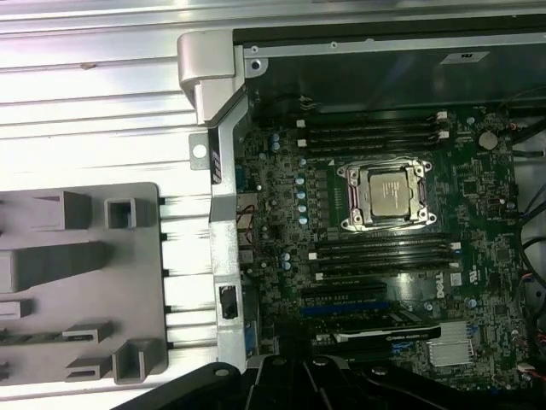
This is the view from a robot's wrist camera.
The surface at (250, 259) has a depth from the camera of 33.9 centimeters.
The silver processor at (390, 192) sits 35.2 centimeters from the camera.
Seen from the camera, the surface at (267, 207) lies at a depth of 35.6 centimeters.
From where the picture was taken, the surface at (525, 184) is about 36.9 centimeters away.
